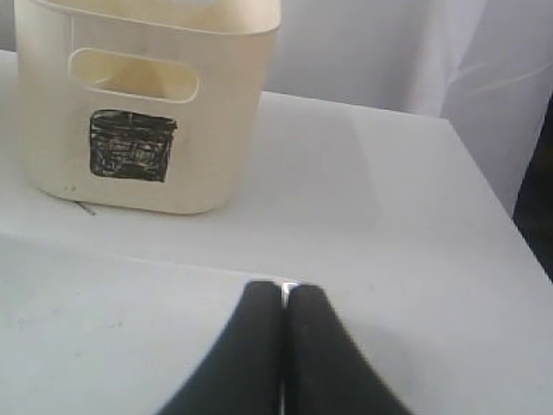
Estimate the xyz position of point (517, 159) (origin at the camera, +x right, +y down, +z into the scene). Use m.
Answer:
(0.303, -0.060, 0.871)

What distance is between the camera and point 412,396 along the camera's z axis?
0.42m

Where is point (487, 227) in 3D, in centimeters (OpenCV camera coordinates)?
(18.3, 1.7, 60.5)

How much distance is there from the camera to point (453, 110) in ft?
2.71

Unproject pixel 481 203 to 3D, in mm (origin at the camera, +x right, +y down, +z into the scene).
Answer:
(190, -4, 642)

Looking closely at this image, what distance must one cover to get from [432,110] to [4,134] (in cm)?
48.2

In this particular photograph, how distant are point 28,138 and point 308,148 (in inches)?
10.91

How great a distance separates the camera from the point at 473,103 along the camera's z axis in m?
0.82

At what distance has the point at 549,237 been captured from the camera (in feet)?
5.24

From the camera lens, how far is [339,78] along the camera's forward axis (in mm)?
816

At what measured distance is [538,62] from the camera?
799mm

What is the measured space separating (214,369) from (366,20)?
2.408 feet

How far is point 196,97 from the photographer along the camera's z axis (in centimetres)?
45.9

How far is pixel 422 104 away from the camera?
0.83m

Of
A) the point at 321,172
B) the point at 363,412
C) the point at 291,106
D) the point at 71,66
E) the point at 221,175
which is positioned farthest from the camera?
the point at 291,106

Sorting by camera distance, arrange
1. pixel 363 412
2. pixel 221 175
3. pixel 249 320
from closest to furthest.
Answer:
1. pixel 363 412
2. pixel 249 320
3. pixel 221 175

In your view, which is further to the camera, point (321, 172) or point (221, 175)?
point (321, 172)

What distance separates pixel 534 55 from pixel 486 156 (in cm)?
13.9

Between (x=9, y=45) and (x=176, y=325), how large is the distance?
1.548 ft

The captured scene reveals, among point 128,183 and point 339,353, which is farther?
point 128,183

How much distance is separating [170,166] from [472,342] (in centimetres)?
23.7

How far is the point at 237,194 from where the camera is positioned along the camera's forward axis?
577 millimetres

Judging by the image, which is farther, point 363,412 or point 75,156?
point 75,156
